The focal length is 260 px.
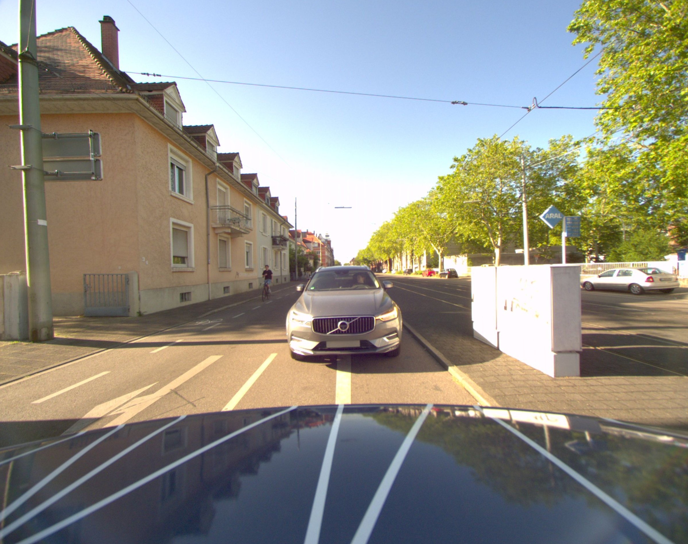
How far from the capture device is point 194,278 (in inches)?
500

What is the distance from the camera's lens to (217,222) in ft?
49.1

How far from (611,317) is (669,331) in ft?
5.92

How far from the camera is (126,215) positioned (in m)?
9.10

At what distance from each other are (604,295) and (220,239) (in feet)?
72.1

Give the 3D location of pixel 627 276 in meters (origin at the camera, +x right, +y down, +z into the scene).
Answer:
(15.62, 0.23, 14.64)

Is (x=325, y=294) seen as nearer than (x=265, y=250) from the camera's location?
Yes

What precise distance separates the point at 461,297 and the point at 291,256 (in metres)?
28.3

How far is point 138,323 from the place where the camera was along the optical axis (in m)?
8.73

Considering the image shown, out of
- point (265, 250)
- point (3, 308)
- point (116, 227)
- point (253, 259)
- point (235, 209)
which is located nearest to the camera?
point (3, 308)

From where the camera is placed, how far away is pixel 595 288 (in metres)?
16.2

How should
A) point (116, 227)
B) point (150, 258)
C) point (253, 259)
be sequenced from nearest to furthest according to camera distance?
point (116, 227) < point (150, 258) < point (253, 259)

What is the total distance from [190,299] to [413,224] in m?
41.3

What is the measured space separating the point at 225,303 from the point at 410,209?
40.8 meters

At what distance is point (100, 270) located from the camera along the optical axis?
9178 mm

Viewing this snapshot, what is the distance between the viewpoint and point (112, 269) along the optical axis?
919 cm

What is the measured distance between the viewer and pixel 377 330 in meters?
3.87

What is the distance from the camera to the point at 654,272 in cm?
1372

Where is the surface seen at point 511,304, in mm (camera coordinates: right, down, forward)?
(2523, 490, 3984)

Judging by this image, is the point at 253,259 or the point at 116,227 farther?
the point at 253,259

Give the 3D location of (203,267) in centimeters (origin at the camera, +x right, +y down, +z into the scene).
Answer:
(-725, -22, 1344)

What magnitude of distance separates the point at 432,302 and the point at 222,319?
8640mm

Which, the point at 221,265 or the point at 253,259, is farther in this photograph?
the point at 253,259
